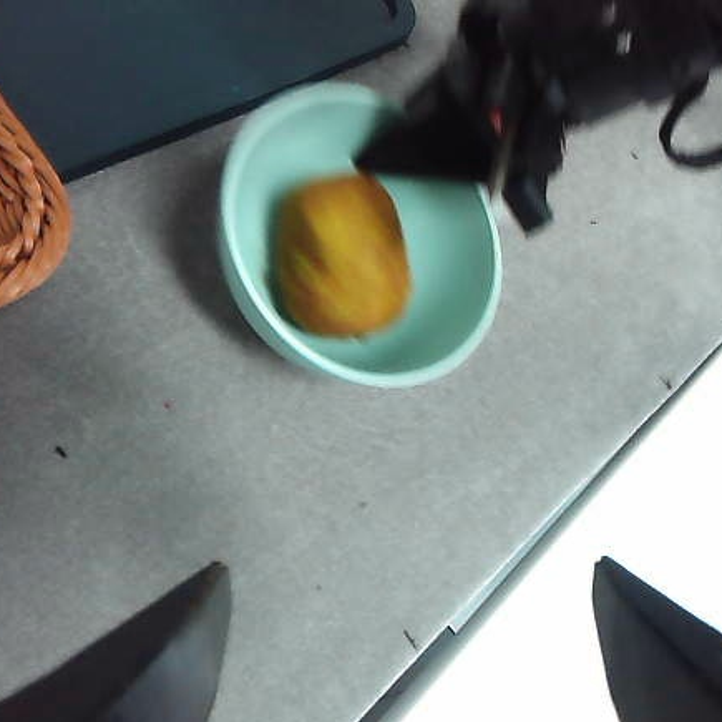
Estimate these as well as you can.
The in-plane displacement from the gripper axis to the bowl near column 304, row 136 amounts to 48 mm left and 63 mm up.
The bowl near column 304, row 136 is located 254 mm from the end effector's fingertips.
